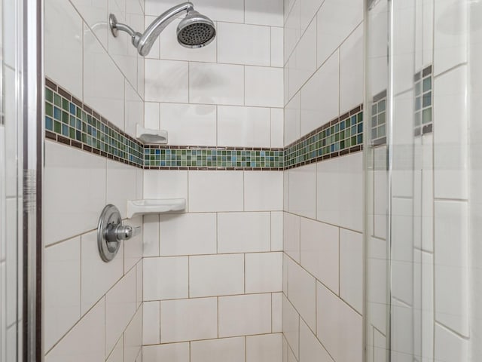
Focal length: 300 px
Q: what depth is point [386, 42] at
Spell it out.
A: Eighteen inches.
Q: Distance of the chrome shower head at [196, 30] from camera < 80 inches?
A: Yep.
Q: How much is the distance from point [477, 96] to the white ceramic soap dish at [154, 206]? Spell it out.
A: Thirty-three inches.
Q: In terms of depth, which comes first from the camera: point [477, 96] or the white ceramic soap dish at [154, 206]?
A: Point [477, 96].
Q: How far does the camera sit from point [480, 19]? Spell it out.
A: Fifteen inches.
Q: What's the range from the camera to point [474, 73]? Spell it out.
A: Fifteen inches.
